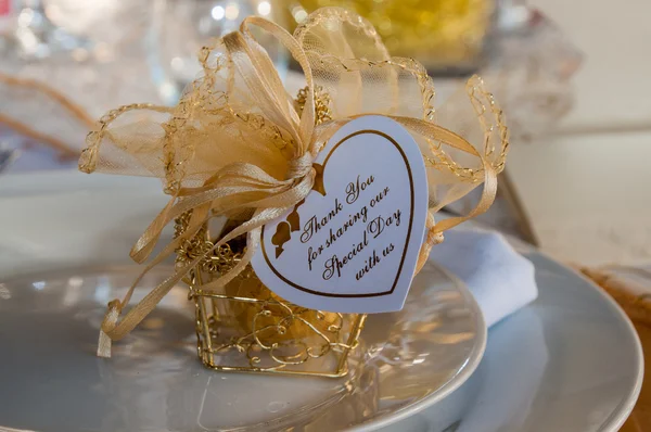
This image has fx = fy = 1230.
Query: Taking depth into account, what's the distance between the white heart-shaped tag @ (x=352, y=224) and the white napkin @ (x=488, y=270) in m?
Result: 0.08 m
Query: Say which is nearer to the lens: the white heart-shaped tag or the white napkin @ (x=488, y=270).
Result: the white heart-shaped tag
Query: Pixel (x=612, y=223) or pixel (x=218, y=309): which one is nearer the camera?
Result: pixel (x=218, y=309)
